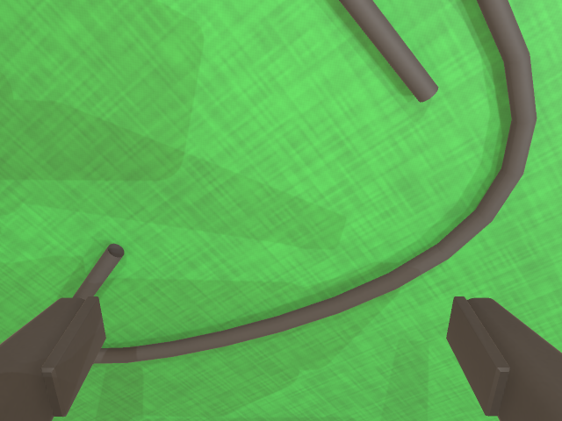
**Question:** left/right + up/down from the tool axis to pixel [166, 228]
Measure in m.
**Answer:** left by 0.029 and up by 0.007

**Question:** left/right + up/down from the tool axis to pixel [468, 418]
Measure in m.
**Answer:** right by 0.066 and down by 0.069

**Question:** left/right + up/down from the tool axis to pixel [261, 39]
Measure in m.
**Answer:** left by 0.003 and up by 0.055

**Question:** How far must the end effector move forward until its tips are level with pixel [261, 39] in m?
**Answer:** 0.019

